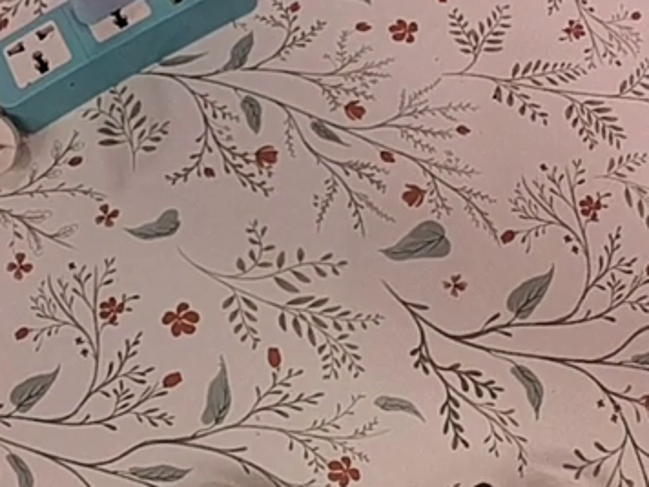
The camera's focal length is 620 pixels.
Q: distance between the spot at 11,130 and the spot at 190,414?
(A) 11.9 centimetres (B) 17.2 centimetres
B
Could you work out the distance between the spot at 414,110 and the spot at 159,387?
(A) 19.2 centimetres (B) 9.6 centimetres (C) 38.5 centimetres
A
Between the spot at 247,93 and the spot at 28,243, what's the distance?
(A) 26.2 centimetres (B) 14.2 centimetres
B
